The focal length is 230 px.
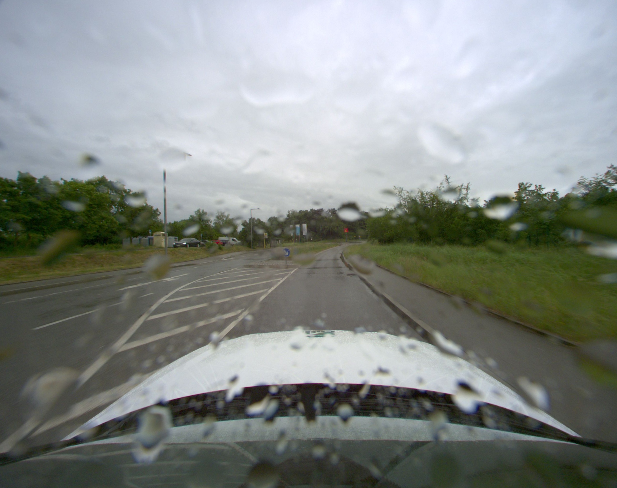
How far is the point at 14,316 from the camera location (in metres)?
4.95

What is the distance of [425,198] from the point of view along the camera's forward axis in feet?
88.7

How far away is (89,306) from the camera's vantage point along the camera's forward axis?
556 centimetres

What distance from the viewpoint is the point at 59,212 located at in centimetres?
1878

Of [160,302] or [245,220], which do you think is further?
[245,220]

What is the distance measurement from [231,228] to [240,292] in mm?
60962

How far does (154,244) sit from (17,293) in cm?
2589

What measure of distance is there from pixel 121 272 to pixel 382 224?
33737mm

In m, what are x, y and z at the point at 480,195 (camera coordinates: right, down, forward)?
(17.09, -4.68, 23.52)

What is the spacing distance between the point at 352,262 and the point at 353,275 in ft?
19.1

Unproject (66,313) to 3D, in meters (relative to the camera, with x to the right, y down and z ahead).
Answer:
(-5.52, 1.56, 5.18)

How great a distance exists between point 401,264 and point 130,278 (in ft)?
40.7

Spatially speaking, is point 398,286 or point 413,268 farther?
point 413,268

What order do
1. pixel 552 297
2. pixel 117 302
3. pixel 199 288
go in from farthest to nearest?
pixel 199 288, pixel 117 302, pixel 552 297

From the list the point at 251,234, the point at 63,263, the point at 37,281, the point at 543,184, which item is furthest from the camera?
the point at 251,234

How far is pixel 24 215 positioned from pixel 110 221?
7.00 meters

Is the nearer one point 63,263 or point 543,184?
point 63,263

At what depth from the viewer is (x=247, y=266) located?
15.1 m

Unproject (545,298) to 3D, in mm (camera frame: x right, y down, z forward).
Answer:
(3839, 914, 3813)

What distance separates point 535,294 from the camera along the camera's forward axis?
4.18m

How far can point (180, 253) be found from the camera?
22.7m

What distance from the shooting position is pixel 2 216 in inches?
561

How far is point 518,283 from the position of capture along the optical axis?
4.96 meters
